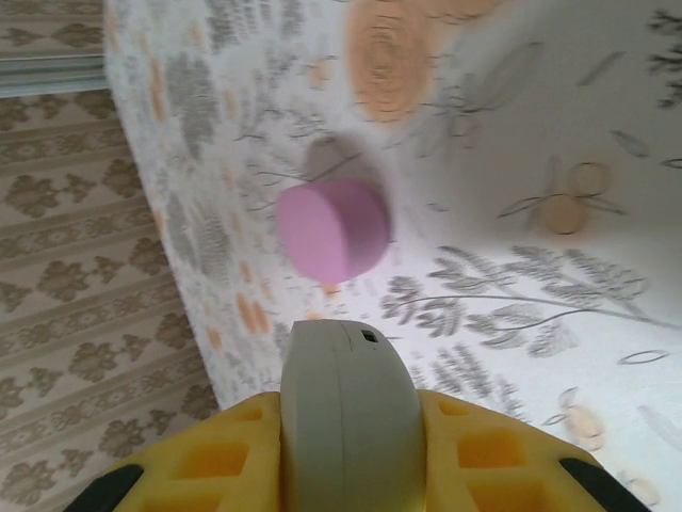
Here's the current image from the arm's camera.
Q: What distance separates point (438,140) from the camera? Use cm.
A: 13.0 centimetres.
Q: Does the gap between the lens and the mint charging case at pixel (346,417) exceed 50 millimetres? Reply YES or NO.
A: YES.
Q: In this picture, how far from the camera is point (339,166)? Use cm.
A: 18.0 centimetres.
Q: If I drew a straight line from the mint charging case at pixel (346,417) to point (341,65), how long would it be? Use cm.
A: 13.1 centimetres.
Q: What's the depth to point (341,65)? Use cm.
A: 15.8 centimetres.
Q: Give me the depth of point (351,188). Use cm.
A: 16.1 centimetres.
